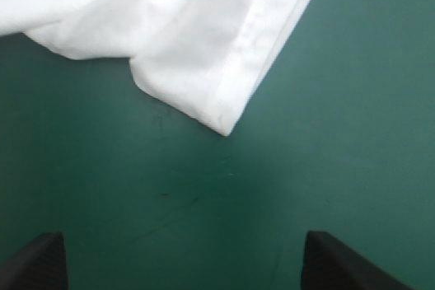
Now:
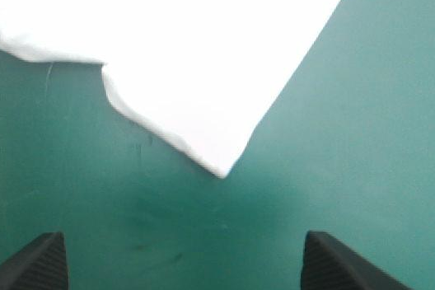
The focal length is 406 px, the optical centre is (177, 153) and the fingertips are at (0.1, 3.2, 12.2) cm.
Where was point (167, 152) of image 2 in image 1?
[182, 120]
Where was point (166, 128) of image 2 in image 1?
[180, 101]
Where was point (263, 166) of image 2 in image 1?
[259, 128]
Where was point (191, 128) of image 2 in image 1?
[200, 99]
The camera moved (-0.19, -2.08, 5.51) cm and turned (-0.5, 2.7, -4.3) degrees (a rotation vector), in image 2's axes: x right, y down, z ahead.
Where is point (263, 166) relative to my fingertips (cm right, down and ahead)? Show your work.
Match in image 1: (259, 128)
Lens distortion: small
With the camera's turn undone = (259, 128) rotated by (0.5, -2.7, 4.3) degrees = (241, 130)
Parallax in y = 130 - 166 = -36 px
Pixels from centre = 130 - 153 = -23 px
Depth = (focal length * move down - pixels from centre * move ahead) / parallax = (406 * (-2.08) - (-23) * 5.51) / (-36) = (-844.48 - (-126.73)) / (-36) = -717.75 / (-36) = 19.9 cm
Right of the camera = (x - centre x) * depth / focal length = (263 - 177) * 19.9 / 406 = 4.2 cm
Down from the camera = (y - centre y) * depth / focal length = (166 - 153) * 19.9 / 406 = 0.6 cm
From the fingertips = (right, down, depth) - fingertips = (4.2, 0.6, 19.9) - (0.1, 3.2, 12.2) = (4.1, -2.6, 7.7) cm
Is that point where the fingertips would close? no
